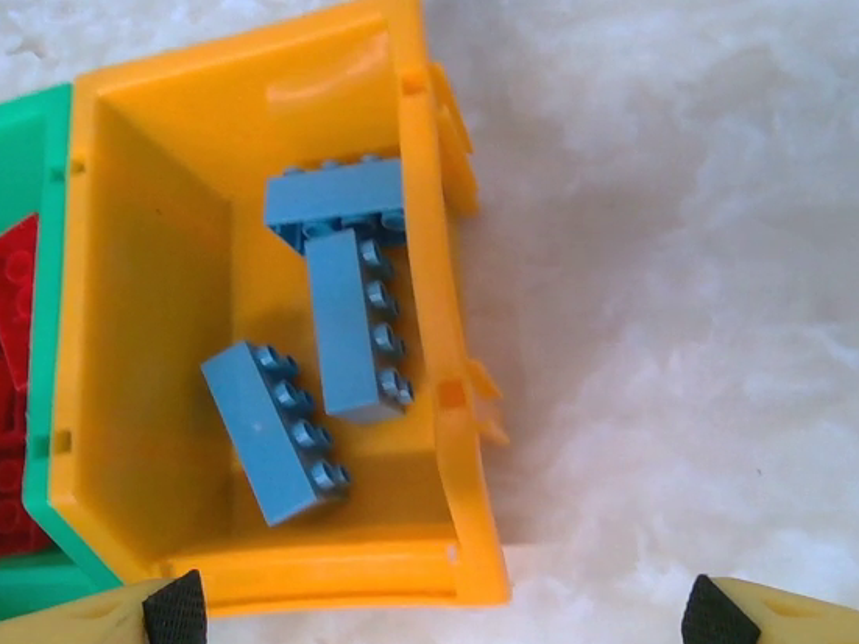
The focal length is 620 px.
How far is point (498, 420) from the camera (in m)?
0.221
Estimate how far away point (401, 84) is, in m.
0.172
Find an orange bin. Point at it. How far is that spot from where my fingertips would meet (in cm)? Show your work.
Where the fingertips would meet: at (442, 609), depth ≈ 9.3 cm
Orange bin: at (176, 270), depth ≈ 22.5 cm
Forward = object depth − fingertip depth = 22.5 − 9.3 = 13.2 cm
Right of the fingertips ≈ -9.7 cm
Down from the fingertips ≈ -7.5 cm
Total distance = √(forward² + right² + down²) = √(13.2² + (-9.7)² + (-7.5)²) = 18.0 cm
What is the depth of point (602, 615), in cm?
20.3
